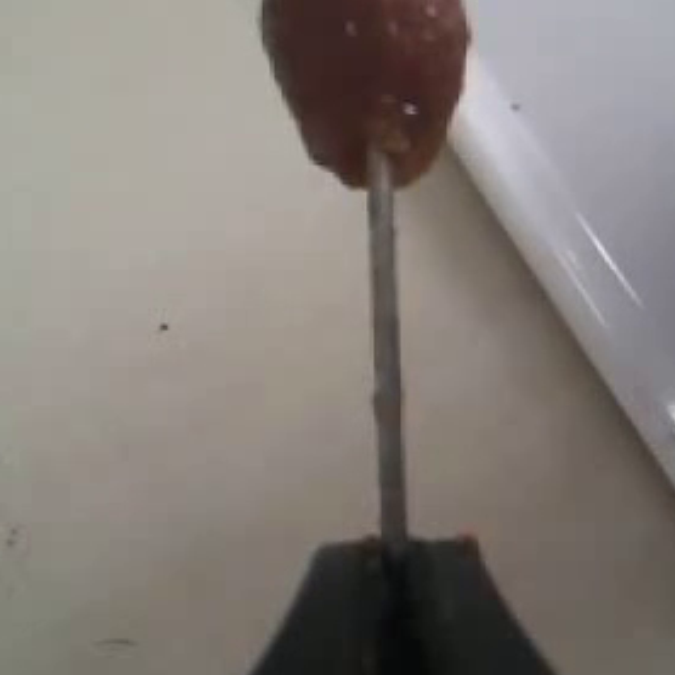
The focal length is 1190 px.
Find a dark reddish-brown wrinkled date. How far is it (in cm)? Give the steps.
Location: (367, 32)
Opposite edges: (279, 88), (468, 35)
Apparent size = √((468 − 279)² + (88 − 35)²) = 196 px
Actual size ≈ 1.9 cm
Distance = focal length × actual size / apparent size = 1190 × 1.9 / 196 = 11.5 cm
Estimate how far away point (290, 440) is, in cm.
25.0
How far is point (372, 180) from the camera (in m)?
0.112
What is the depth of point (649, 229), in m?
0.265
